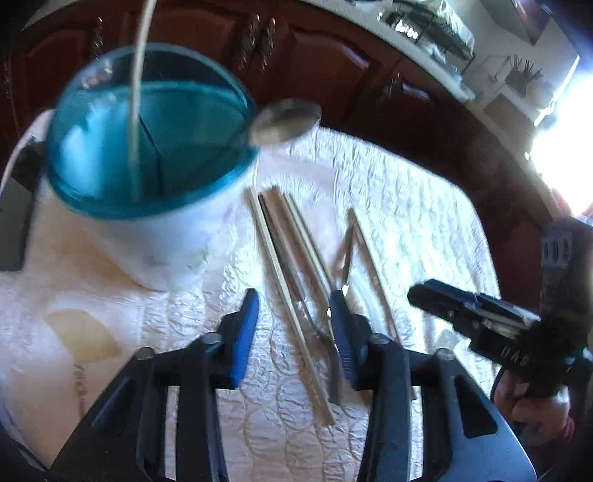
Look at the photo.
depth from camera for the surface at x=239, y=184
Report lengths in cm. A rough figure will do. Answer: 9 cm
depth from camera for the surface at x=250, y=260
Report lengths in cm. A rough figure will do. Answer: 19 cm
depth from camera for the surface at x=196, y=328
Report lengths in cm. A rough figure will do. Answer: 15 cm
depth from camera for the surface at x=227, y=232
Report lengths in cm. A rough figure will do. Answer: 20 cm
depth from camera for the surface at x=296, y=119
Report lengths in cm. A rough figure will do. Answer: 10 cm
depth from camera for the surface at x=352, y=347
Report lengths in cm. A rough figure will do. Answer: 8 cm
